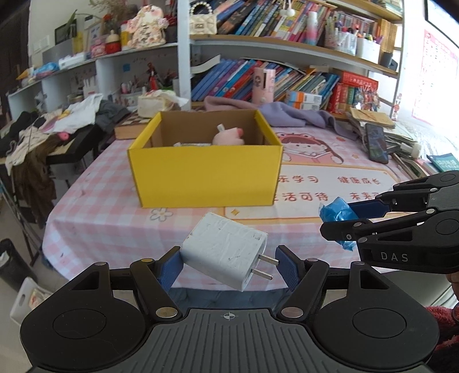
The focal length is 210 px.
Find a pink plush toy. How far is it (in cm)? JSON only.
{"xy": [230, 136], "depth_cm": 45.5}
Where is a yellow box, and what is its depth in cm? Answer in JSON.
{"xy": [171, 176], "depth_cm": 33.3}
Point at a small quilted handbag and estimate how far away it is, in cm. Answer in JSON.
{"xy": [201, 23], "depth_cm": 58.7}
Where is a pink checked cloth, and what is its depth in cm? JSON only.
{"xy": [99, 222], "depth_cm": 33.6}
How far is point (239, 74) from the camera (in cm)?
77.5
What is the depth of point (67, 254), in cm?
39.2
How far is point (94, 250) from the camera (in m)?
0.375
